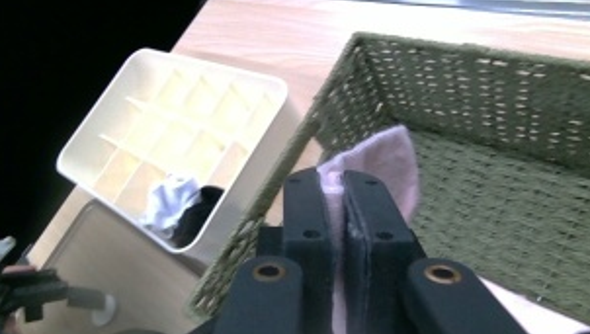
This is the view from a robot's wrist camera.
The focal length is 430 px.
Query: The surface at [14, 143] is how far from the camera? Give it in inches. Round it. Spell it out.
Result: fifty inches
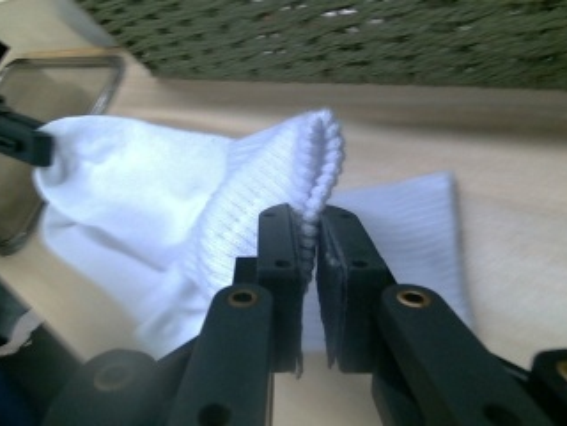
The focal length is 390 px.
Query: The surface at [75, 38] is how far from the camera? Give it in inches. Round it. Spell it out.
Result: fifteen inches
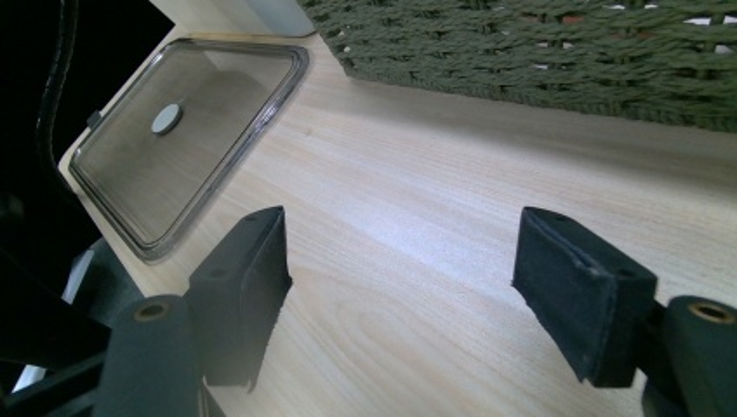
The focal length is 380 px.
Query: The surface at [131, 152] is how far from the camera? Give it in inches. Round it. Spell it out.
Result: fifteen inches
